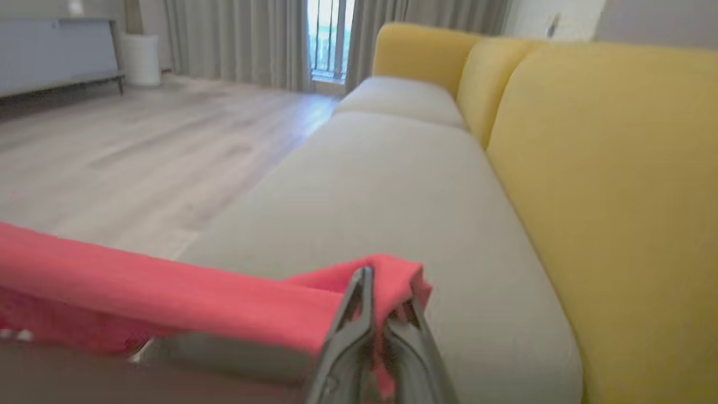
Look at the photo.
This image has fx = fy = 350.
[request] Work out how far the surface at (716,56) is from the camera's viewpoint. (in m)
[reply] 0.466 meters
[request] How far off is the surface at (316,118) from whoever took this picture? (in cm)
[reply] 265.0 centimeters
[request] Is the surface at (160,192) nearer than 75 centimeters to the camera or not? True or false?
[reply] false
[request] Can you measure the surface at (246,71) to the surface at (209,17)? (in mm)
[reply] 524 millimeters
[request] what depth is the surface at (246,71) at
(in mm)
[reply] 3580 millimeters
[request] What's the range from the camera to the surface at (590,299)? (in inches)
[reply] 17.6 inches
